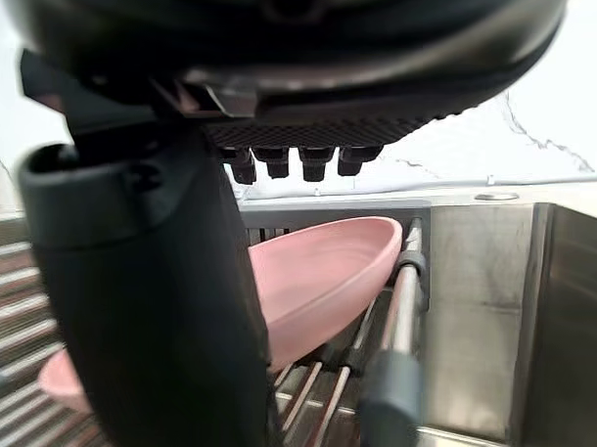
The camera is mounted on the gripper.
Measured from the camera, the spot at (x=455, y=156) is 32.7 cm away.
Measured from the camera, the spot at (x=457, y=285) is 20.3 cm away.
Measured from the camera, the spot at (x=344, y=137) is 7.5 cm away.
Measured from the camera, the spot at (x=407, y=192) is 35.0 cm away.
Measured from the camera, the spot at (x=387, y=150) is 35.4 cm away.
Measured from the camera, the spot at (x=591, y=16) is 26.4 cm away.
